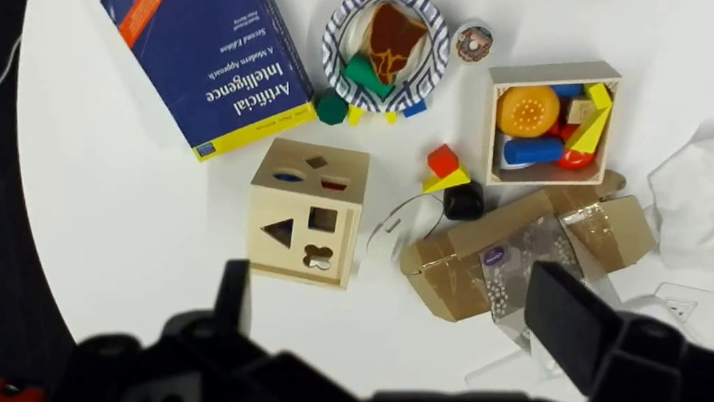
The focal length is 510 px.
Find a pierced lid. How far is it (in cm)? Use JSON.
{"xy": [299, 233], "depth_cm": 66.8}
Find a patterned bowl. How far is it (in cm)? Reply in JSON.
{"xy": [439, 43], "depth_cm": 59.8}
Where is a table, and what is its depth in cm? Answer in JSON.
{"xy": [152, 248], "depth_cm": 89.9}
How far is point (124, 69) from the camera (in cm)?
72.6
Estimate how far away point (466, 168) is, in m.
0.71
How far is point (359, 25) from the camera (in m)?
0.62
